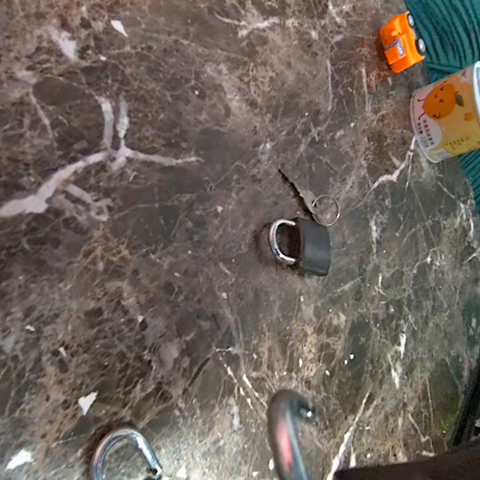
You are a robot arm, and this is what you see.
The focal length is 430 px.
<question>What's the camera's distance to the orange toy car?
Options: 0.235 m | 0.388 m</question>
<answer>0.388 m</answer>
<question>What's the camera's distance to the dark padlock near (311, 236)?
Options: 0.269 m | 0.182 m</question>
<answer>0.269 m</answer>
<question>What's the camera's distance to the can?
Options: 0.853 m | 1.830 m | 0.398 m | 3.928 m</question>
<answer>0.398 m</answer>
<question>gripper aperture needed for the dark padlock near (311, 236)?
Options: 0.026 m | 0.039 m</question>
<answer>0.039 m</answer>
